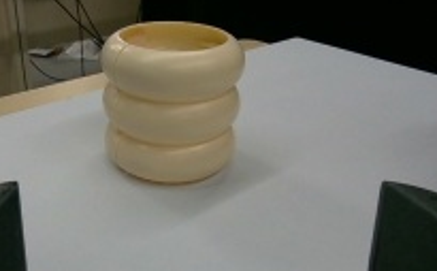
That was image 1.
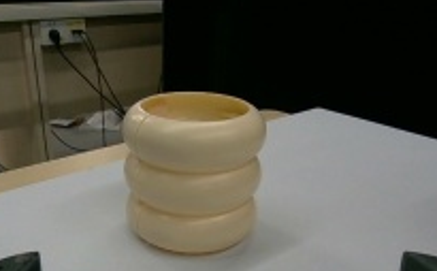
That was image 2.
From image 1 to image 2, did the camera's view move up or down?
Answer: up
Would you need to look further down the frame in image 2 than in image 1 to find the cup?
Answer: yes
